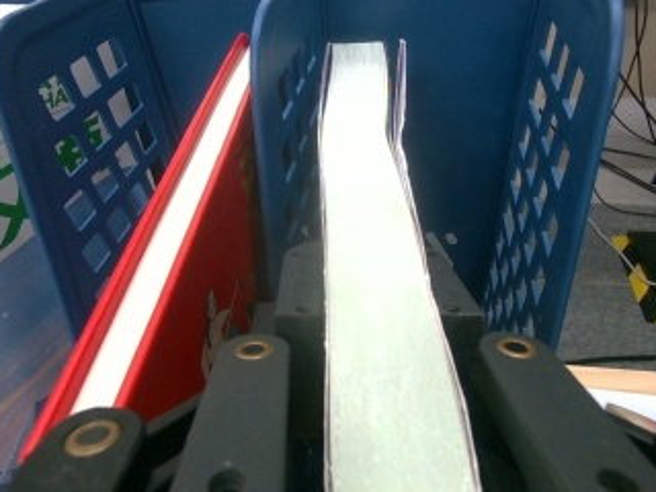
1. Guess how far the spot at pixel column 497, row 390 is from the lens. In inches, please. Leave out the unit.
2.5
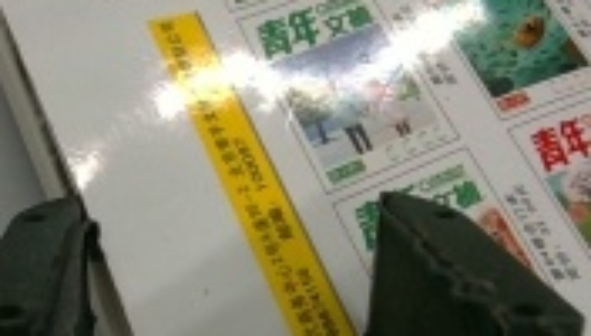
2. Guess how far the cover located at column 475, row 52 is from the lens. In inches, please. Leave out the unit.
5.2
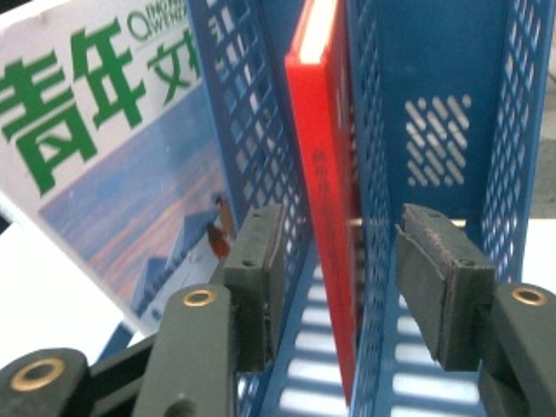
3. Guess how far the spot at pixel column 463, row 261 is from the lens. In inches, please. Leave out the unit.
2.7
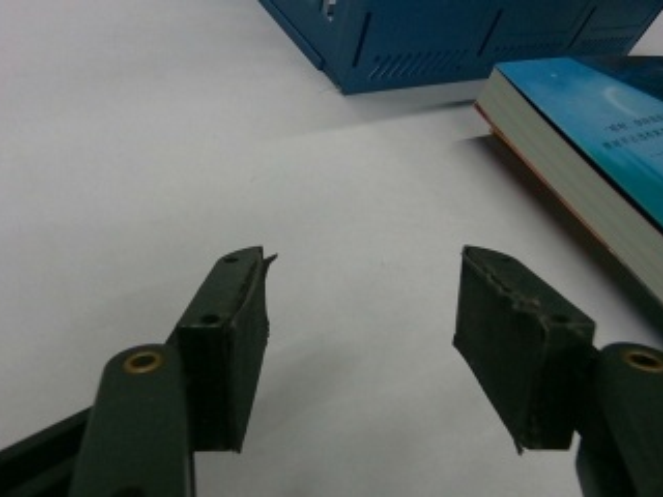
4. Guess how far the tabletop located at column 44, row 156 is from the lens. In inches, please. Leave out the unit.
6.2
